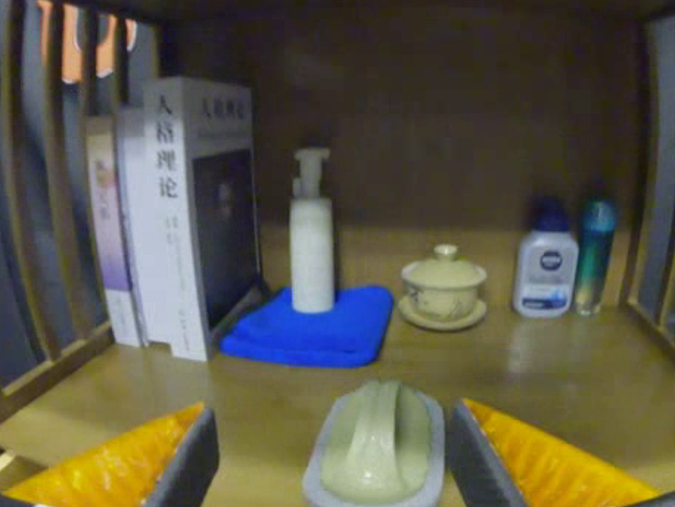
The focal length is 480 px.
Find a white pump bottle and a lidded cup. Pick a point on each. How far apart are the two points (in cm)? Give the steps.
White pump bottle: at (311, 235), depth ≈ 47.1 cm
Lidded cup: at (442, 286), depth ≈ 42.6 cm
Difference across the image ≈ 13.4 cm
Depth difference = 47.1 − 42.6 = 4.5 cm
Distance = √(difference across the image² + depth difference²) = √(13.4² + 4.5²) = 14.1 cm
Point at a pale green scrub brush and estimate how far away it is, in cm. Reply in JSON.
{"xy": [373, 456], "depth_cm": 21.0}
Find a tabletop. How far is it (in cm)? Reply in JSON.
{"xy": [597, 382], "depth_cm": 33.1}
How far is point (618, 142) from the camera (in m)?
0.440
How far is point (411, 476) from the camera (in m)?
0.208
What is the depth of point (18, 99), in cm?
28.2
